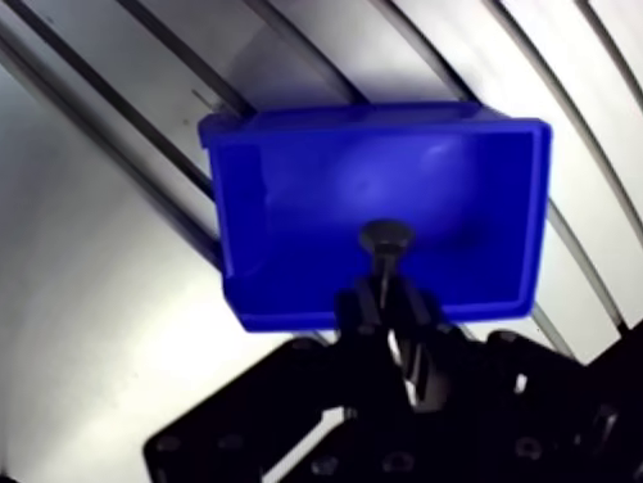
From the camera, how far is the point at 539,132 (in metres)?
0.208

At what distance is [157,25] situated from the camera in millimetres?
257

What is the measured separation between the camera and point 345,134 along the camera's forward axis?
0.678ft

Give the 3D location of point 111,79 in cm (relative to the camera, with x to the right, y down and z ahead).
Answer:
(-12.5, -9.8, 26.4)

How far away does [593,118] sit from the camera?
0.271 meters

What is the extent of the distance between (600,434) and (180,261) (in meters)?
0.259

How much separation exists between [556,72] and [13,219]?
36.3 centimetres

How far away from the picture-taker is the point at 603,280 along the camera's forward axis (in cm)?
31.7

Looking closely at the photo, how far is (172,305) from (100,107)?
5.38 inches

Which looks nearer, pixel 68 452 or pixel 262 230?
pixel 262 230

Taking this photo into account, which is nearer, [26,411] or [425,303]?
[425,303]

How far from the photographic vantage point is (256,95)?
0.270 m

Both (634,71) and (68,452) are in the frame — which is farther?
(68,452)

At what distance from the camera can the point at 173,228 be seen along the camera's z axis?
29.4cm

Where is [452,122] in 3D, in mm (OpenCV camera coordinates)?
(58, -52, 208)

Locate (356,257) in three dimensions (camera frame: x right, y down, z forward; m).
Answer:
(0.020, 0.009, 0.292)

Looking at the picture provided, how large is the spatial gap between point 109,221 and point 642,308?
0.395 m

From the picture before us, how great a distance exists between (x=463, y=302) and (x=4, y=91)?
302 millimetres

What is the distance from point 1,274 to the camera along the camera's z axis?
12.01 inches

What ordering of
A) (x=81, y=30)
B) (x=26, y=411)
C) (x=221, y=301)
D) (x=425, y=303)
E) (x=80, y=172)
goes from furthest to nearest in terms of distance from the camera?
(x=26, y=411) > (x=221, y=301) > (x=80, y=172) > (x=81, y=30) > (x=425, y=303)

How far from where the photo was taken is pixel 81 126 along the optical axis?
0.886 feet

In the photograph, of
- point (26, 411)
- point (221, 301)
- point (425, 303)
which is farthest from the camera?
point (26, 411)

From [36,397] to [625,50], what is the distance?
1.677ft
